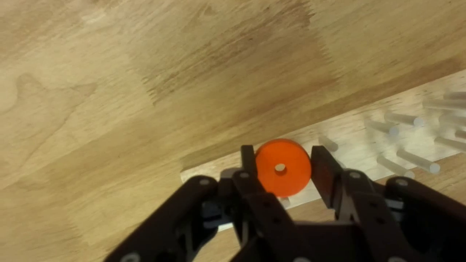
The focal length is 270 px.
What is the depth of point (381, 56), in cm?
19.2
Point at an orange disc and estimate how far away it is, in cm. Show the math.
Location: (282, 157)
Edge pixels: (280, 138), (287, 196)
Span in the image = √((287 − 280)² + (196 − 138)²) = 58 px
Real span ≈ 3.6 cm
Distance from the camera = focal length × real span / span in the image = 270 × 3.6 / 58 = 16.8 cm
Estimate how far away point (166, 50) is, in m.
0.20
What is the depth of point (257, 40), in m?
0.20
